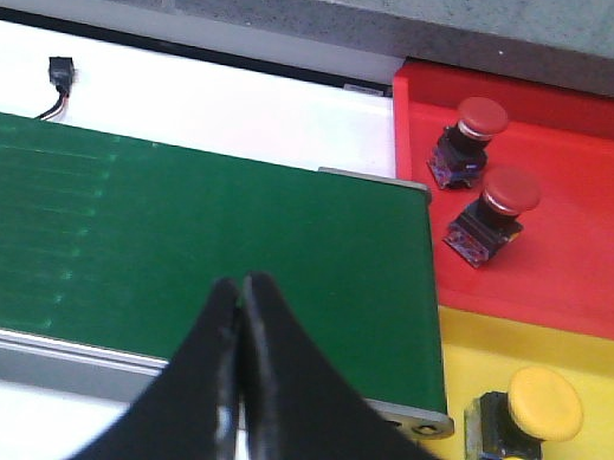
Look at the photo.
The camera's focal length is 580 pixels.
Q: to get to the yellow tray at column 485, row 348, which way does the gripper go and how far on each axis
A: 16.0 centimeters to the right / 18.2 centimeters down / 22.6 centimeters forward.
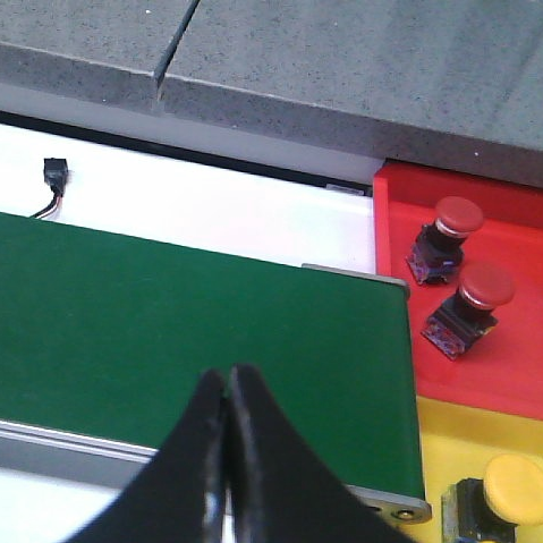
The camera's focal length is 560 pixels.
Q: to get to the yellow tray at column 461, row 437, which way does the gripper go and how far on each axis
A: 16.0 centimeters to the right / 18.2 centimeters down / 22.6 centimeters forward.
